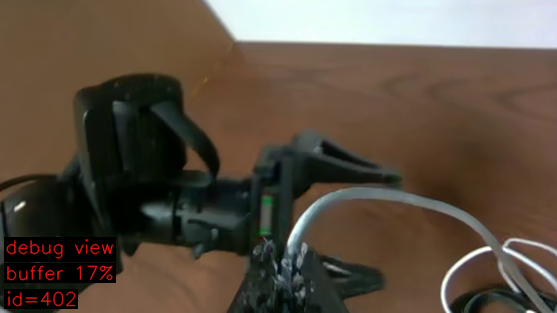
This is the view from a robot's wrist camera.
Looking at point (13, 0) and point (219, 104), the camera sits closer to point (13, 0).
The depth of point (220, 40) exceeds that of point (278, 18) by 16.3 centimetres.
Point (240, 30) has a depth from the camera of 106.7 centimetres.
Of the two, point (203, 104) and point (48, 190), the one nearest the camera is point (48, 190).
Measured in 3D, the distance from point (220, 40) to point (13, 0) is 48.8 centimetres.
